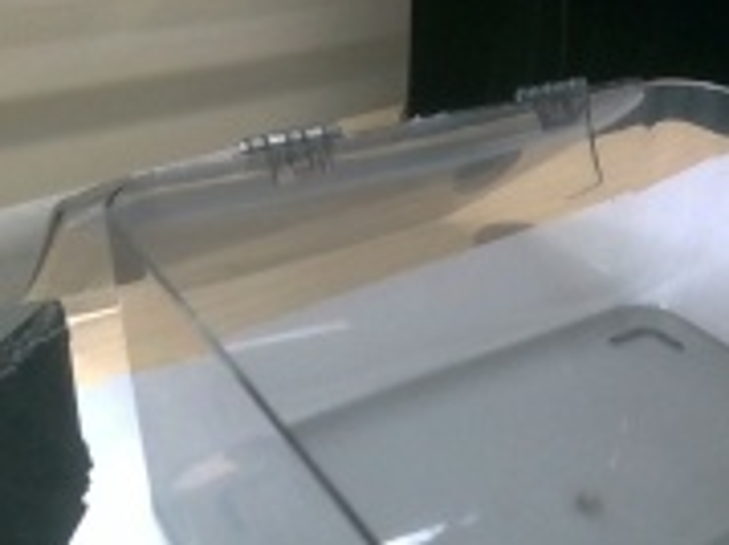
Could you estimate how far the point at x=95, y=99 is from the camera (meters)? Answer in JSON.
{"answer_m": 1.47}
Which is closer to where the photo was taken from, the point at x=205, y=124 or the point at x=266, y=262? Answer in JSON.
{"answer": "point at x=266, y=262"}
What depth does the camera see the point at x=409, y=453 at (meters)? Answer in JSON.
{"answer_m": 0.29}
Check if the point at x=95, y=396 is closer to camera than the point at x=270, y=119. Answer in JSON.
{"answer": true}
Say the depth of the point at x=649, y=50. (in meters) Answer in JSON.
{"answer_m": 1.46}
